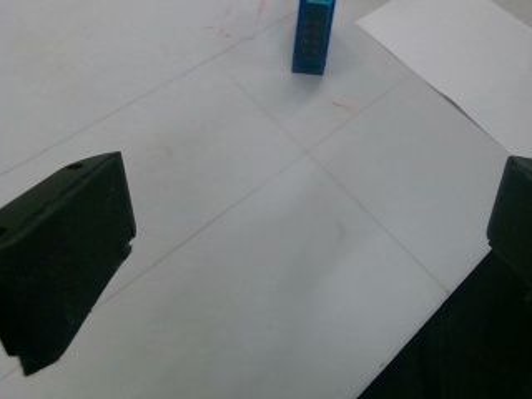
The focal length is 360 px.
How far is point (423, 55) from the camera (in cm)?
24.8
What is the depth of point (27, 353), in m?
0.061
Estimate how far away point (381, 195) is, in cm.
20.0
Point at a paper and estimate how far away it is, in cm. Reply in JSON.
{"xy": [517, 83], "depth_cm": 24.3}
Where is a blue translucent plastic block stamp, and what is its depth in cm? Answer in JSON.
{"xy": [308, 52], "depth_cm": 21.9}
